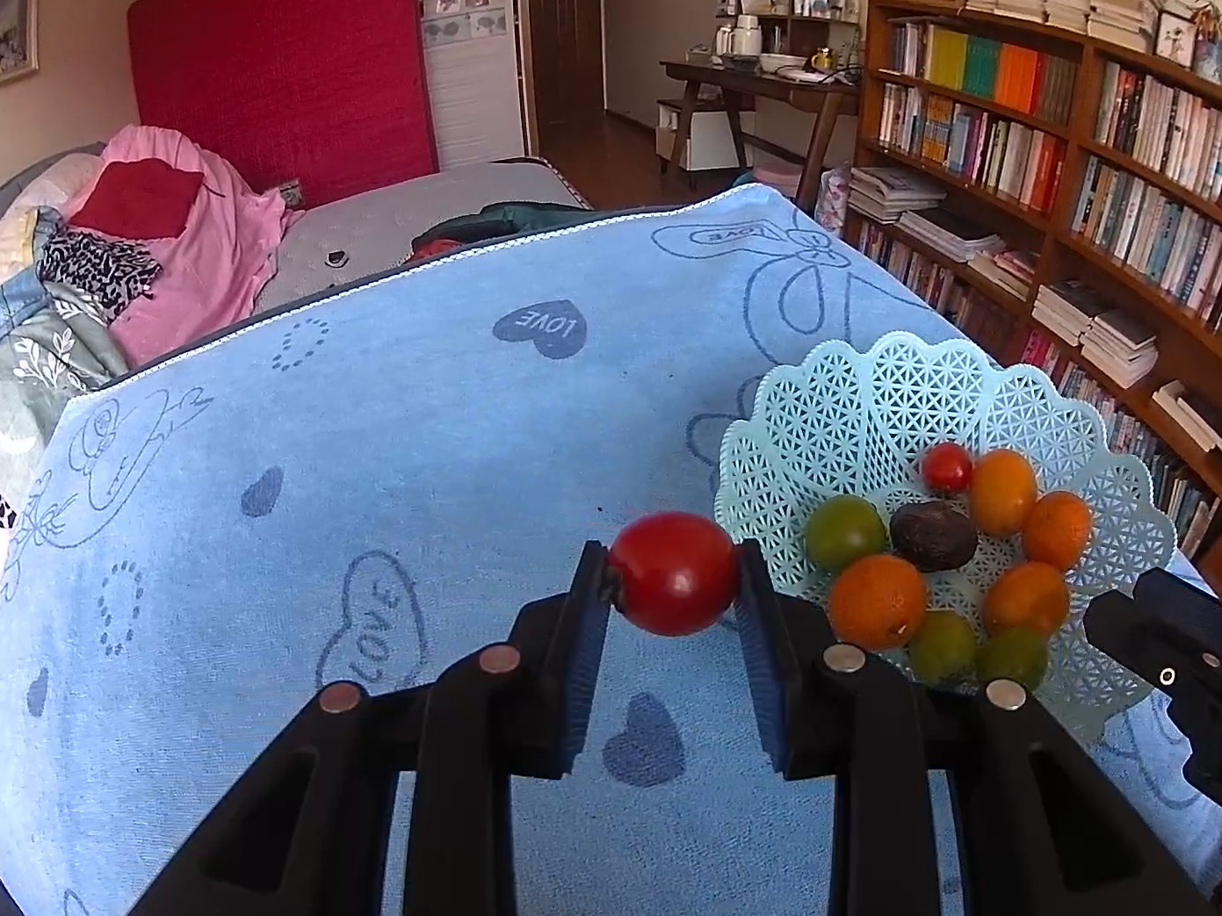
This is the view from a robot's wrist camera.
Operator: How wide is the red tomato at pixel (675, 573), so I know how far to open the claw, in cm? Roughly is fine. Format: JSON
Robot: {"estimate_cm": 3}
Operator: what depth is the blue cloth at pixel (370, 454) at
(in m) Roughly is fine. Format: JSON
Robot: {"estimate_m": 0.28}
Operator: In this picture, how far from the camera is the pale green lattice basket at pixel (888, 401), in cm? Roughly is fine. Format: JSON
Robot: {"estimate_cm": 27}
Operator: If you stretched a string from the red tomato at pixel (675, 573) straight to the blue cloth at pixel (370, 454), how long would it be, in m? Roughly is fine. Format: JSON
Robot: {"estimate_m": 0.24}
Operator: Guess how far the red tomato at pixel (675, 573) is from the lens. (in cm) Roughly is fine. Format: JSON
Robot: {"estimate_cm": 11}
